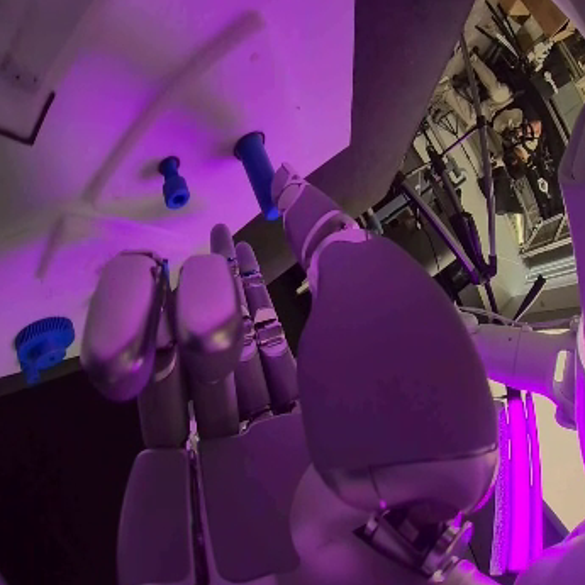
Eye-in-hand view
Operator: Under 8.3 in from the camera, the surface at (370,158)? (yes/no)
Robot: No.
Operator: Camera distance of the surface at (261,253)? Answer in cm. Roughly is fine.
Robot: Roughly 38 cm.
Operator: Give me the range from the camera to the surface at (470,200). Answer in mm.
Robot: Roughly 2140 mm.
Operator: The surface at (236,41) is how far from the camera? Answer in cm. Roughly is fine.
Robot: Roughly 7 cm.
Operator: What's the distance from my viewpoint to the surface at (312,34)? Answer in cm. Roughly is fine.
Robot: Roughly 9 cm.
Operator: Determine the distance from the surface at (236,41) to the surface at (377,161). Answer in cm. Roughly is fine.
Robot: Roughly 30 cm.
